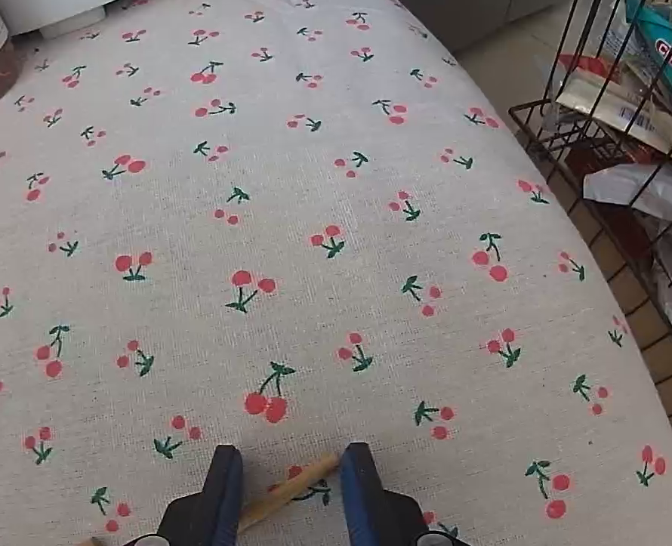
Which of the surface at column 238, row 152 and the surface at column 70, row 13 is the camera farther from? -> the surface at column 70, row 13
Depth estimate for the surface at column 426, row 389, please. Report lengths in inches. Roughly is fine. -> 5 inches
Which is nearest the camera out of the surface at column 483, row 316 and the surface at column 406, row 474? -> the surface at column 406, row 474
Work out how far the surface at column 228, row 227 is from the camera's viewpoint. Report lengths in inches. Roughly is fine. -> 6 inches
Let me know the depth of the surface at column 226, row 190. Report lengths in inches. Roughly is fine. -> 6 inches
